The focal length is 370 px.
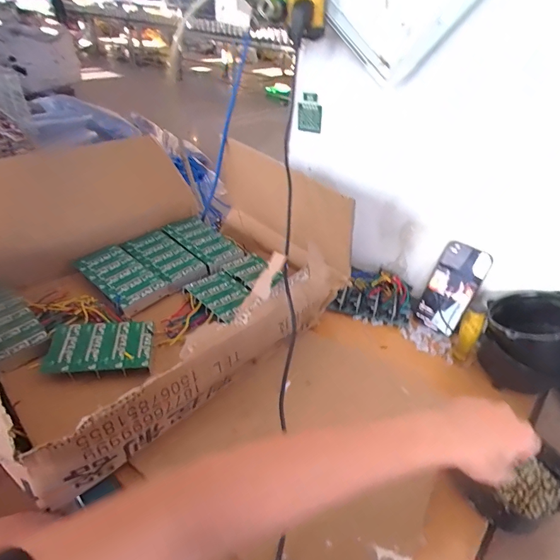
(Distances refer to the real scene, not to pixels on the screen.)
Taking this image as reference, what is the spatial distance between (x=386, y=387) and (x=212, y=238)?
425 millimetres

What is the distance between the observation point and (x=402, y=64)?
560 millimetres

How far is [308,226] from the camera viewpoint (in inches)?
24.11

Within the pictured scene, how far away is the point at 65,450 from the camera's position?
0.365 meters

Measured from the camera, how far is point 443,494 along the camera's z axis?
437mm

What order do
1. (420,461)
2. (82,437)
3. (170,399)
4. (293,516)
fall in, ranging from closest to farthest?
1. (293,516)
2. (420,461)
3. (82,437)
4. (170,399)

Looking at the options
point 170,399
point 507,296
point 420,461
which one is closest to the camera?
point 420,461

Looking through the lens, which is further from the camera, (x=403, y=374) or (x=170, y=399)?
(x=403, y=374)

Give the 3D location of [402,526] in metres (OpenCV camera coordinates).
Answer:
(0.134, 0.270, 0.409)

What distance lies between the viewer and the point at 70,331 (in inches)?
20.14

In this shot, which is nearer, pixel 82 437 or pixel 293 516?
pixel 293 516

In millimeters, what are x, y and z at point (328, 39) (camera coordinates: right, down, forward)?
(87, -435, 675)

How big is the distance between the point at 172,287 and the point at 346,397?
0.334 meters

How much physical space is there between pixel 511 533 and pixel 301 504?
12.24 inches

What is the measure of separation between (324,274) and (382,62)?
340mm

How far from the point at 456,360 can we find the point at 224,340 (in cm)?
41.7

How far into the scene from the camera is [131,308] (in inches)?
22.94

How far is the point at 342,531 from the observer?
40.3cm

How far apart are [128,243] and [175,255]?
9.3cm

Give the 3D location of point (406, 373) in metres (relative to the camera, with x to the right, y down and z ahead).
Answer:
(0.202, 0.148, 0.595)

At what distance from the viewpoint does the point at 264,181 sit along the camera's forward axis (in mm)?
800

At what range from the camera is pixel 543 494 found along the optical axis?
0.435 metres
